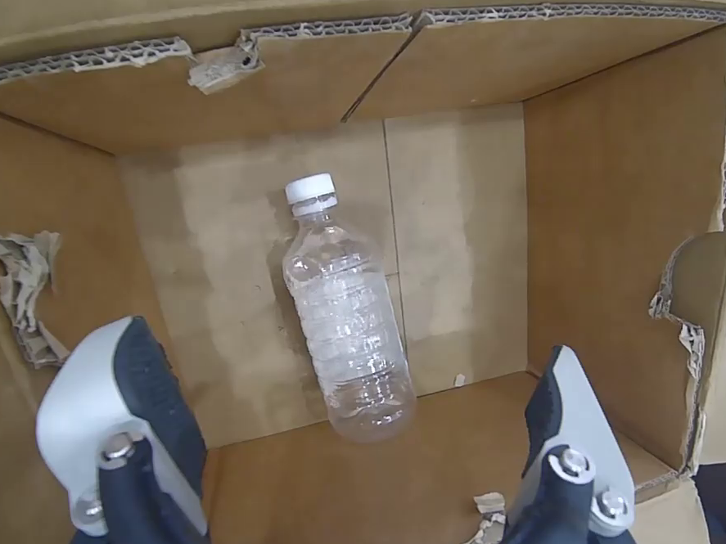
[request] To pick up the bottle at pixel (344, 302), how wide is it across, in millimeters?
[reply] around 64 millimeters
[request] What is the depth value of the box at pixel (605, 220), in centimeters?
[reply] around 24.3 centimeters
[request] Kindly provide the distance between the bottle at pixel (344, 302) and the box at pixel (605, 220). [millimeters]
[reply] around 173 millimeters
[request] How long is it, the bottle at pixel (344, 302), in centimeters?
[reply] around 18.5 centimeters
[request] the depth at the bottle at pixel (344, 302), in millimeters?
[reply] around 256 millimeters
